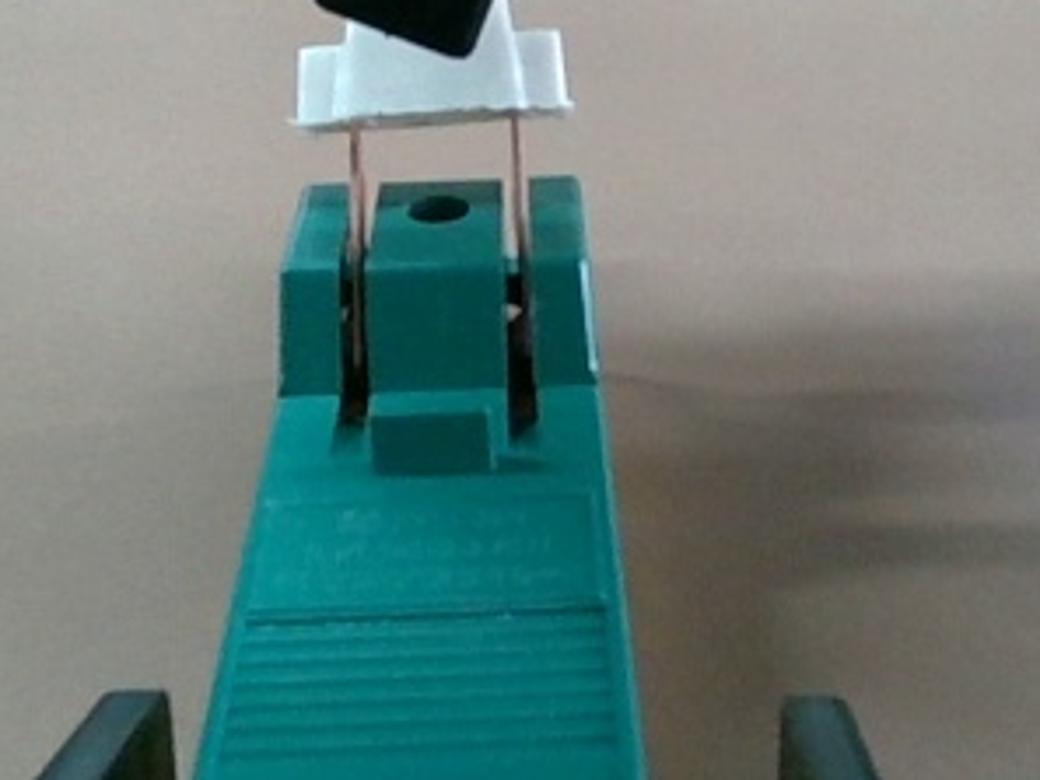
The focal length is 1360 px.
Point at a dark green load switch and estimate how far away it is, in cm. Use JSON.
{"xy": [421, 638], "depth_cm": 14.4}
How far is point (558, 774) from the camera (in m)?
0.129
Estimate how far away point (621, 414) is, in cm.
23.4
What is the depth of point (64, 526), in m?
0.204
